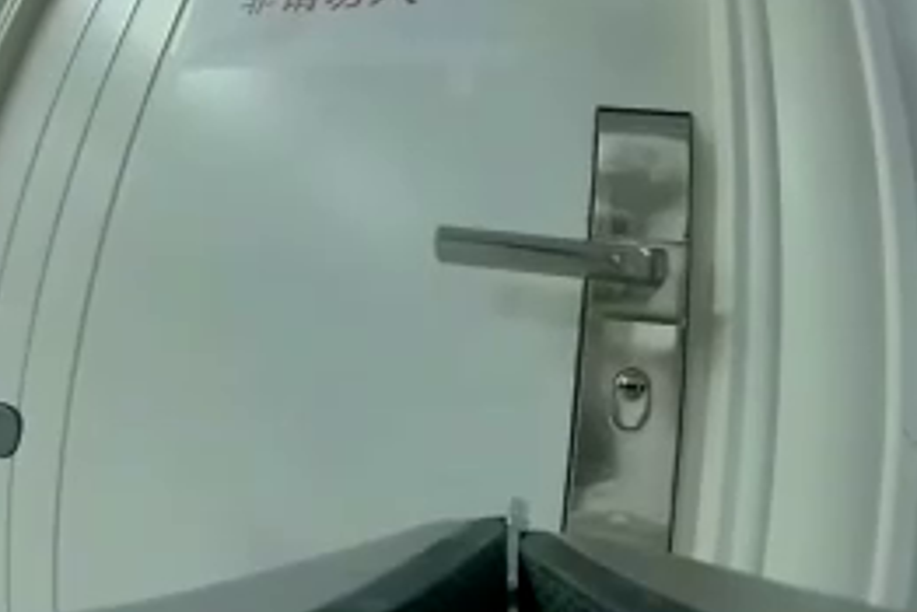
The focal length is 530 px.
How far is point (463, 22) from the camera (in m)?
0.421
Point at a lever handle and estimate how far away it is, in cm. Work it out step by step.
Location: (540, 250)
Endpoints: (434, 246), (667, 269)
Span in pixels = sqrt((667 - 434)^2 + (269 - 246)^2) = 234 px
Actual span ≈ 13.3 cm
Depth = focal length * actual span / span in pixels = 530 * 13.3 / 234 = 30.1 cm
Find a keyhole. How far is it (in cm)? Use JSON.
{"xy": [631, 393], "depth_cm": 32.9}
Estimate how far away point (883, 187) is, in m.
0.296
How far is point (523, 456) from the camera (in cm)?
33.2
